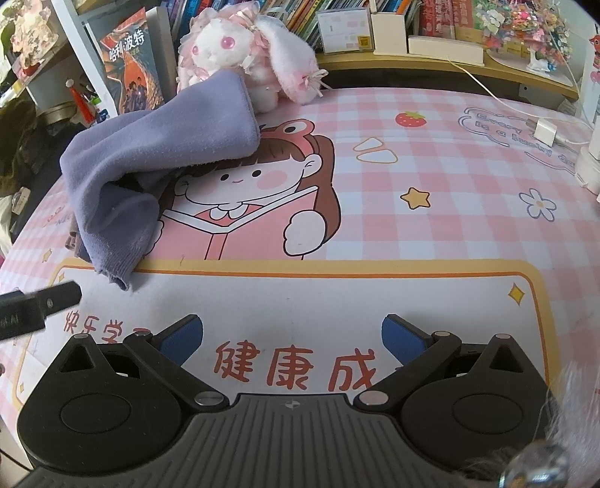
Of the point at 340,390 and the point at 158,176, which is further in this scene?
the point at 158,176

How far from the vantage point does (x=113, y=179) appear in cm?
21.6

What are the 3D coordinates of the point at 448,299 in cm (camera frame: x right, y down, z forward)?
(9.9, 3.1, 15.4)

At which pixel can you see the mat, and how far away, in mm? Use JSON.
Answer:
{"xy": [431, 169], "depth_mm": 224}

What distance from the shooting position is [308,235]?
0.21 metres

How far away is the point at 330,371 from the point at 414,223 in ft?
0.40

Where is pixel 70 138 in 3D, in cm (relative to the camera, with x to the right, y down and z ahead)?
(-57.1, -29.1, 51.9)

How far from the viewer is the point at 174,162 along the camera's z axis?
0.24m

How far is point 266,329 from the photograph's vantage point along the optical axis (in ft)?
0.56

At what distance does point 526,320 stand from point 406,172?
0.525ft

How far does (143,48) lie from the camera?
12.80 inches

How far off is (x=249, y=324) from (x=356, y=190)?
137 millimetres

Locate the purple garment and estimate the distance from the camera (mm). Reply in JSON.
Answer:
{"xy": [150, 150], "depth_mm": 221}

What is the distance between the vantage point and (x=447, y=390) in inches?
2.07

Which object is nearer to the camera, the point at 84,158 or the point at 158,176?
the point at 84,158

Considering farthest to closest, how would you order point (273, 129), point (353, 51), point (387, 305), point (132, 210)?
point (353, 51), point (273, 129), point (132, 210), point (387, 305)

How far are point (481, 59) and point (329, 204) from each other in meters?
0.36

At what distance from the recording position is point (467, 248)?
0.559 ft

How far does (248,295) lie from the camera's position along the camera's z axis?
0.625 feet
